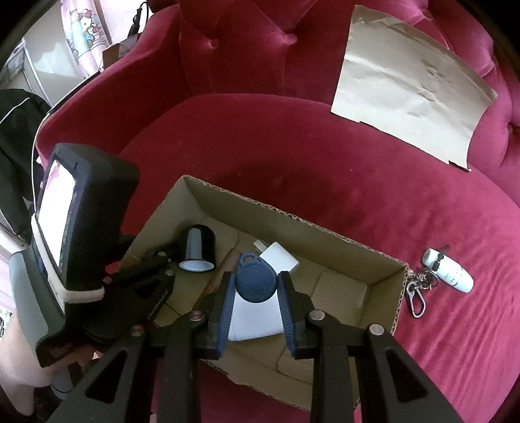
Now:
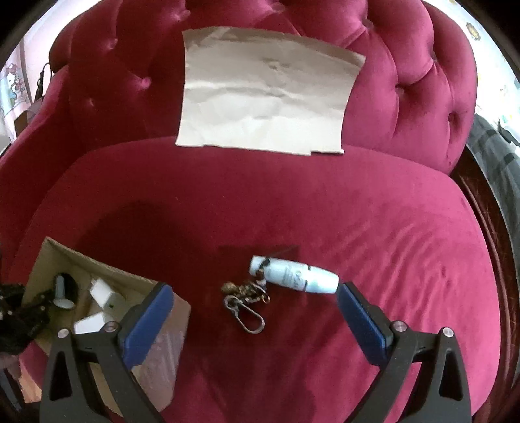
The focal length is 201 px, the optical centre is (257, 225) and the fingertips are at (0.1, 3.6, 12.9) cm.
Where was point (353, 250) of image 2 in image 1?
[476, 260]
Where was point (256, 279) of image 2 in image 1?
[424, 269]
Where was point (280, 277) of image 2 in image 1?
[446, 272]
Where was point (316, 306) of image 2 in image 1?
[453, 301]
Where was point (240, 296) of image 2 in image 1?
[417, 283]
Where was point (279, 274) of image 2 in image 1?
[446, 270]
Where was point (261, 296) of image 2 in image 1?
[429, 285]
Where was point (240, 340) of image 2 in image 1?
[406, 323]
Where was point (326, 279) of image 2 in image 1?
[468, 280]
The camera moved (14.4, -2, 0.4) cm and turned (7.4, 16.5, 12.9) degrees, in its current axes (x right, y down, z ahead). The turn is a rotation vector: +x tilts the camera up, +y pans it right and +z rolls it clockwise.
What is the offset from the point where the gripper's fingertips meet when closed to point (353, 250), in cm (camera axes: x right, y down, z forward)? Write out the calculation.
Same point in image 1: (476, 260)
Lens distortion: too large to triangulate
Depth by eye ≈ 22.0 cm
Right of the camera ≈ 11.5 cm
Down from the camera ≈ 3.0 cm
From the fingertips = (right, down, depth) − fingertips = (11.5, 3.0, 22.0) − (0.1, 3.6, 12.9) = (11.4, -0.6, 9.1) cm
Between the fingers? no
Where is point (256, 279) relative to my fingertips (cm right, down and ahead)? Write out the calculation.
Same point in image 1: (424, 269)
Lens distortion: too large to triangulate
Depth by eye ≈ 19.1 cm
Right of the camera ≈ -0.1 cm
Down from the camera ≈ 5.4 cm
From the fingertips = (right, down, depth) − fingertips = (-0.1, 5.4, 19.1) − (0.1, 3.6, 12.9) = (-0.2, 1.8, 6.2) cm
Between the fingers? no
